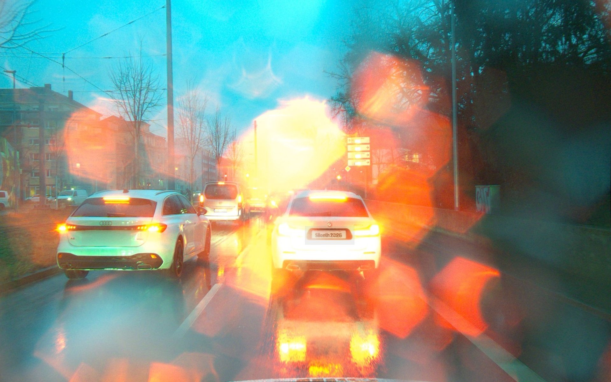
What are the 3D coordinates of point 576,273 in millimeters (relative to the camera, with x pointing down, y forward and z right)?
(1361, 8573, 4438)

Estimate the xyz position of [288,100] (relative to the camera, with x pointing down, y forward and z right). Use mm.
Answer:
(-6571, 40639, -1774)

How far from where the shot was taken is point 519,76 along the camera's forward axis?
11.9 meters

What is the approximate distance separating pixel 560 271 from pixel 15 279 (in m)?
9.01

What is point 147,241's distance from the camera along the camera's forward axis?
767cm

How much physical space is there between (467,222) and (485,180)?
17.1 feet

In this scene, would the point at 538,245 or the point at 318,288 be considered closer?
the point at 318,288

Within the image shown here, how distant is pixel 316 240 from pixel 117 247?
2947 millimetres

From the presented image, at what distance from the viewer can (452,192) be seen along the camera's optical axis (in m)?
20.6

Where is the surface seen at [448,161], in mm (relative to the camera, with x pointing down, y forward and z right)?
(-979, 19980, 5382)

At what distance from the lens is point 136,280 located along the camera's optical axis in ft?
24.9

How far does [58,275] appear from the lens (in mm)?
7572

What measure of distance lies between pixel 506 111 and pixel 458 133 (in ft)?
16.6

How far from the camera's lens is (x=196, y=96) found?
1146 inches

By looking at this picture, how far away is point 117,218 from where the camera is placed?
762 centimetres

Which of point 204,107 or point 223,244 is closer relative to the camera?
point 223,244

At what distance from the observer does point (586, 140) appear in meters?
10.9

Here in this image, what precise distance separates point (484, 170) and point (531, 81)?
7736 millimetres

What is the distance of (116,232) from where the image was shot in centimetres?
761

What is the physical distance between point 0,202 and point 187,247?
179ft

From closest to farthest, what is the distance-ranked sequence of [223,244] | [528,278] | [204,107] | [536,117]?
[528,278]
[536,117]
[223,244]
[204,107]

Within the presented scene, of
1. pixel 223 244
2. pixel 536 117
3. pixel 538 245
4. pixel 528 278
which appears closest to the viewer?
pixel 528 278

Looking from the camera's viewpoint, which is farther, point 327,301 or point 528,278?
point 528,278
